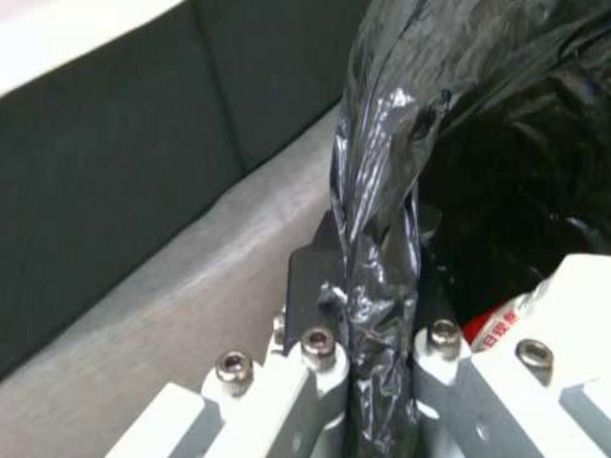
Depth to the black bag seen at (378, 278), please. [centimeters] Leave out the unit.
10.4
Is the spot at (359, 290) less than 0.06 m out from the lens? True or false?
false
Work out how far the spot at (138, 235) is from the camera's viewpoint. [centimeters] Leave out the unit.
22.6
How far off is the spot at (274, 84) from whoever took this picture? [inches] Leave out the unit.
9.3
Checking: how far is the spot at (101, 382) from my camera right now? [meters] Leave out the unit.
0.255
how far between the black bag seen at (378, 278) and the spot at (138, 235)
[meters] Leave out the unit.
0.166
